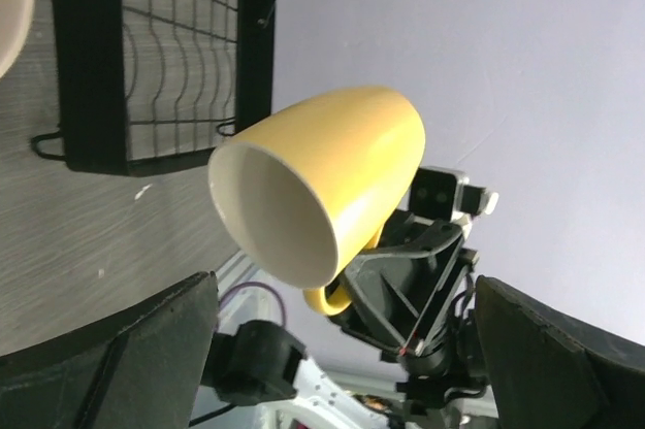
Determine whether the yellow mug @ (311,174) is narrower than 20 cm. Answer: yes
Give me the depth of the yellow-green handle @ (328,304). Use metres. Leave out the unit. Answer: 0.249
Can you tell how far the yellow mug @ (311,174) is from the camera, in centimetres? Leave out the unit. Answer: 18.4
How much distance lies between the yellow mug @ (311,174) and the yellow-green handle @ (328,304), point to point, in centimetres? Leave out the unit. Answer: 9.2
